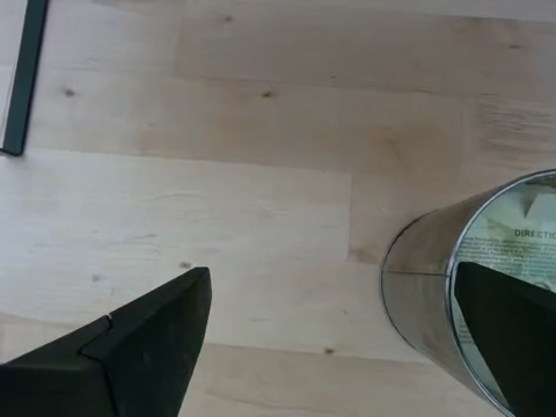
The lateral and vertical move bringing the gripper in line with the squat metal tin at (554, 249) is 7.5 cm to the right and 0.2 cm up.
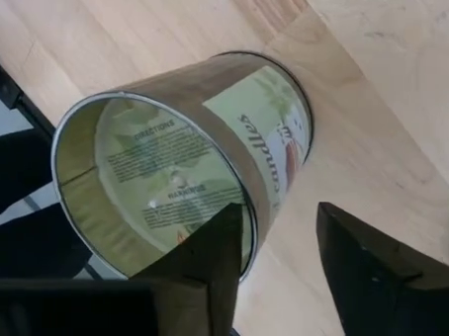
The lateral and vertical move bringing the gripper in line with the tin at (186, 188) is 3.4 cm to the left and 0.3 cm up.
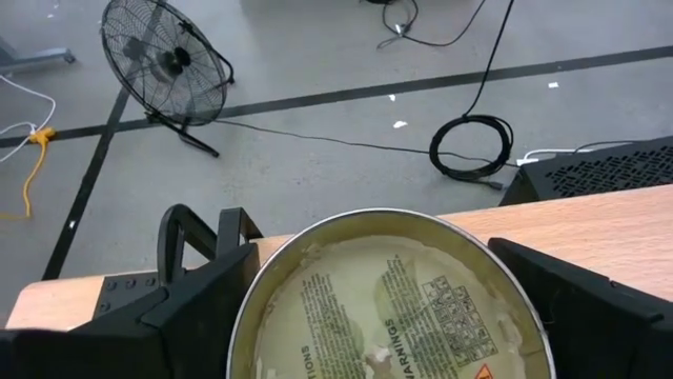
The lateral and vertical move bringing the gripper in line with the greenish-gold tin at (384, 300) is 0.3 cm to the right and 0.8 cm down.
